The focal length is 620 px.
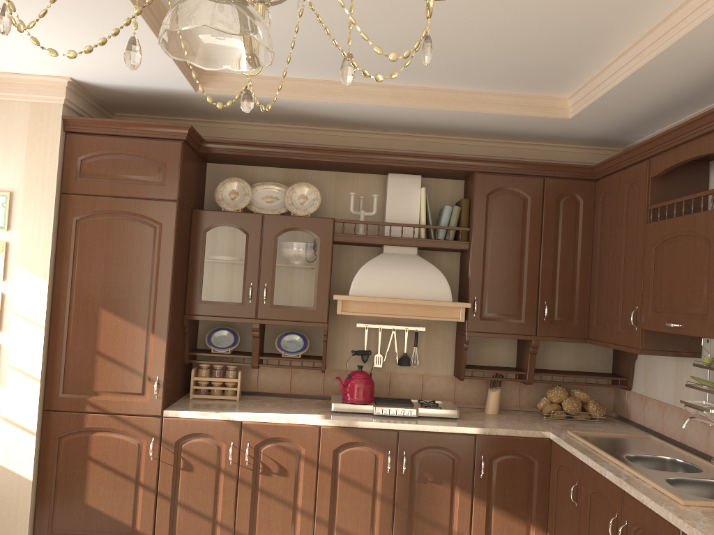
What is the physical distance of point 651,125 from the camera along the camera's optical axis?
3342 millimetres

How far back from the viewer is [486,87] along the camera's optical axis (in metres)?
3.20

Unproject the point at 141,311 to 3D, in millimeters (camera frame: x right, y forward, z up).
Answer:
(-1108, 3184, -228)

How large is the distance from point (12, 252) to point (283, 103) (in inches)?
62.6

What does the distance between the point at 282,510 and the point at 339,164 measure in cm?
192

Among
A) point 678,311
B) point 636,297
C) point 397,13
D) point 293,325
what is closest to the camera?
point 397,13

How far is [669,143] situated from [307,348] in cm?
217

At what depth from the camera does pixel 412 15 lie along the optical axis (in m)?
2.43

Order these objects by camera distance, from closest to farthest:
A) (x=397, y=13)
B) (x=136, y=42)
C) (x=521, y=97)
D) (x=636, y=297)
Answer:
(x=136, y=42), (x=397, y=13), (x=636, y=297), (x=521, y=97)

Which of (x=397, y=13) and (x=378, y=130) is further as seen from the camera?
(x=378, y=130)

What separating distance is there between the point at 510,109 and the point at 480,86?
23 cm

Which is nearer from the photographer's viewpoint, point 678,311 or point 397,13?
point 397,13

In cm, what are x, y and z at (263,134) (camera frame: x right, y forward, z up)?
(-58, 382, 82)

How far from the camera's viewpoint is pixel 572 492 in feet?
9.34

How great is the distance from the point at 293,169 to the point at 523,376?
1876mm

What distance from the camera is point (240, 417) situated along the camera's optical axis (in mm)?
3191

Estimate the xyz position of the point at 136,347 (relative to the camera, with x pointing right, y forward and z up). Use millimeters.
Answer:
(-1134, 3177, -410)

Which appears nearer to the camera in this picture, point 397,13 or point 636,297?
point 397,13

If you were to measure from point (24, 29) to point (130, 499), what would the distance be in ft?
10.2

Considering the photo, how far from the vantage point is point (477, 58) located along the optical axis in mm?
2822

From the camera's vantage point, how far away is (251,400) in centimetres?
358

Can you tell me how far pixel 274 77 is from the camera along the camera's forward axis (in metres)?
3.23

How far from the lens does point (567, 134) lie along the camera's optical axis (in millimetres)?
3610
